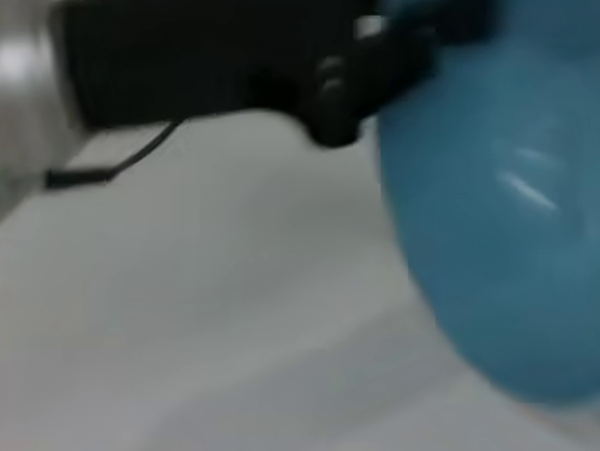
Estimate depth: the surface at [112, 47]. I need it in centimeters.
32.3 cm
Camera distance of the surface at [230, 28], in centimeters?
32.3 cm
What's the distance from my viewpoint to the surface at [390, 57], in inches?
12.8 in
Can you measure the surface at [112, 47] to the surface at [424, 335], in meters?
0.211 m
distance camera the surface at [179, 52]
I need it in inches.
12.7 in
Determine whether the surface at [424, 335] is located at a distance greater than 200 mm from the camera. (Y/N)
Y
